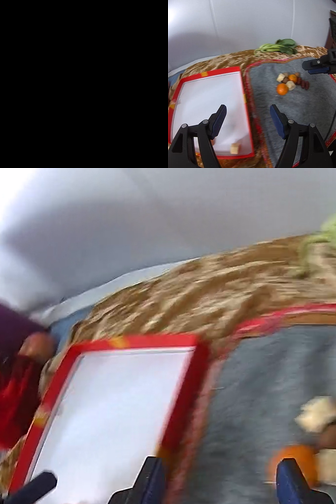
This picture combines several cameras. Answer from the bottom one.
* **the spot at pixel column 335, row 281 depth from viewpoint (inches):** 10
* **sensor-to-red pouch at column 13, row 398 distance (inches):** 18
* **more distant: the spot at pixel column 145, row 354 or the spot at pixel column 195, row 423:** spot at pixel column 145, row 354
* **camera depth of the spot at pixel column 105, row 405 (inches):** 14
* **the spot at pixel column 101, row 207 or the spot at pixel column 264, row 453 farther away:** spot at pixel column 101, row 207
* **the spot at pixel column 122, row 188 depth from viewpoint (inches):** 15
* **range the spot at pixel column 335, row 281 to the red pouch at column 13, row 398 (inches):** 19
